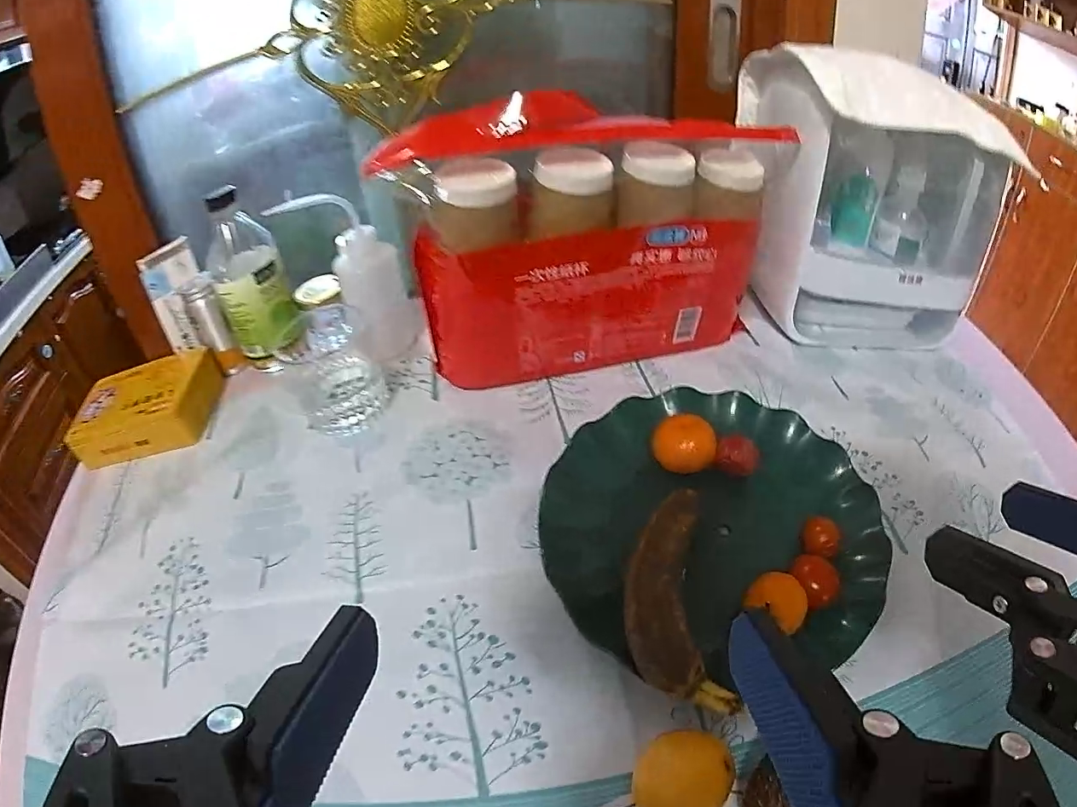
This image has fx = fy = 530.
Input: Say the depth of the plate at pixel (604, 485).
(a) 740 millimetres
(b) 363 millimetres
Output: b
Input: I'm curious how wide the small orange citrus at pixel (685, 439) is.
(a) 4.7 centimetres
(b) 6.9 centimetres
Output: a
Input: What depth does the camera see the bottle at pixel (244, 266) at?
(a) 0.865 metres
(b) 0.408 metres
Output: b
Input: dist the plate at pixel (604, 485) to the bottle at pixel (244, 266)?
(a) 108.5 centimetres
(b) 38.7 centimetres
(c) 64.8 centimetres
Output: b
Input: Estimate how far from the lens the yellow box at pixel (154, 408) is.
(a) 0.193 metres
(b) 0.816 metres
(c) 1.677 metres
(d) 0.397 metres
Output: d
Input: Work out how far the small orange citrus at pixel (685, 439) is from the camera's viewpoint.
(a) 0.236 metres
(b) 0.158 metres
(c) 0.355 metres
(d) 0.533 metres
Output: c
